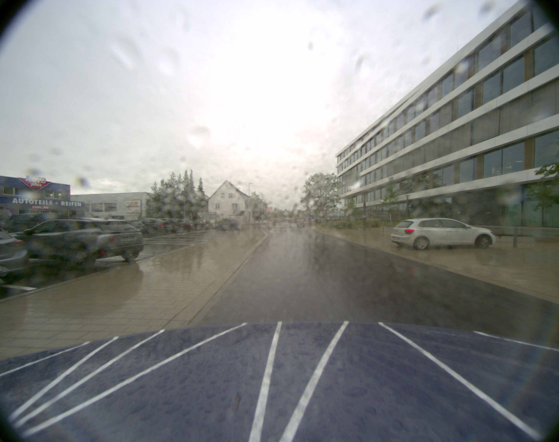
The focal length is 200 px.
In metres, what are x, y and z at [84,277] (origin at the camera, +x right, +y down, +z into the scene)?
(-5.67, 1.55, 5.67)

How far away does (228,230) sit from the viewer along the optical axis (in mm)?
29330

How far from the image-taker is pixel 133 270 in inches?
257

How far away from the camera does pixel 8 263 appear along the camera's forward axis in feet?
13.9

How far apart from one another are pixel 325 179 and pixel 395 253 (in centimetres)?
4385

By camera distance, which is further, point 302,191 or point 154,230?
point 302,191

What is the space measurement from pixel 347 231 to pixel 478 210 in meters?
16.7

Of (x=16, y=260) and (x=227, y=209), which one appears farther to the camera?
(x=227, y=209)

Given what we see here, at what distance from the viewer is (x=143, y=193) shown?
63398mm

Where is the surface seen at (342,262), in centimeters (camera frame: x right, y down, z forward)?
(238, 151, 751)

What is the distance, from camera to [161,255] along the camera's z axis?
29.5 feet

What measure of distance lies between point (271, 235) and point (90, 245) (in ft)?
53.4

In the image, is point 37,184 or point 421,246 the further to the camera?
point 37,184

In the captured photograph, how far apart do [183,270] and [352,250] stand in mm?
7876

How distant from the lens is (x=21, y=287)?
4.72m

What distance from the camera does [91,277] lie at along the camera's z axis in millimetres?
5696

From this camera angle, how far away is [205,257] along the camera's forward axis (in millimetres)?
8857

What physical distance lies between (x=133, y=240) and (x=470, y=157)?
3534 centimetres

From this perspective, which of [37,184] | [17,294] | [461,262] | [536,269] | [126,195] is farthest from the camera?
[126,195]

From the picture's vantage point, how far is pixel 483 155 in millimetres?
23412

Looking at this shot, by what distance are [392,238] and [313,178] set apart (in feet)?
140

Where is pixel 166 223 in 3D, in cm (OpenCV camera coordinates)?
(-1085, 1, 1860)

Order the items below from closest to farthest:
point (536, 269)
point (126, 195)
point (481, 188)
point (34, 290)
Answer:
point (34, 290)
point (536, 269)
point (481, 188)
point (126, 195)
